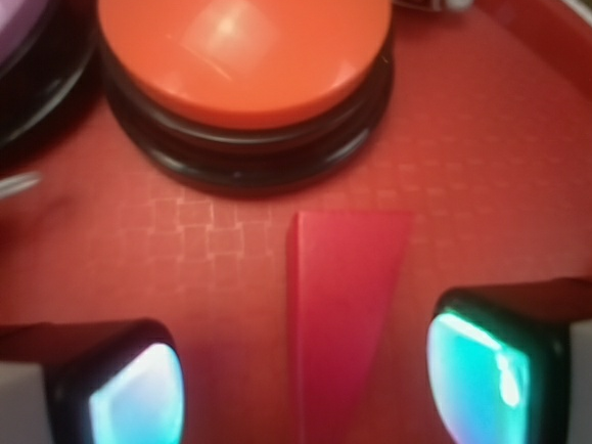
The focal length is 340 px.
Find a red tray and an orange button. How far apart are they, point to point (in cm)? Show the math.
Red tray: at (514, 140), depth ≈ 11.7 cm
Orange button: at (235, 48), depth ≈ 7.4 cm
Offset in the image plane ≈ 9.0 cm
Depth offset = 11.7 − 7.4 = 4.3 cm
Distance = √(offset in the image plane² + depth offset²) = √(9.0² + 4.3²) = 10.0 cm
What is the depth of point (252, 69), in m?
0.073
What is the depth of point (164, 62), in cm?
7.1
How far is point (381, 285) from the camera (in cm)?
7.4
